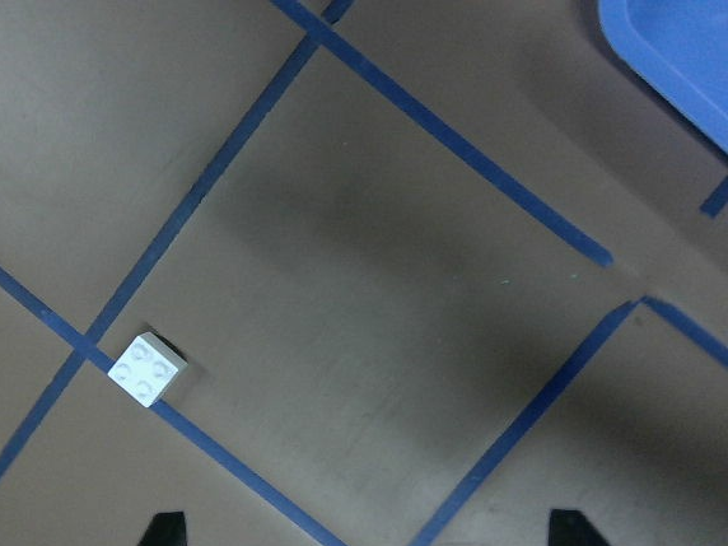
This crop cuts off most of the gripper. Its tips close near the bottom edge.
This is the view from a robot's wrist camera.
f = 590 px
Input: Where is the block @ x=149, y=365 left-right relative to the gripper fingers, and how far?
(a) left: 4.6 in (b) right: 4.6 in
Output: (a)
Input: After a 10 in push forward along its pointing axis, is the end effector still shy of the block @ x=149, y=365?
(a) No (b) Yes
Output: (a)
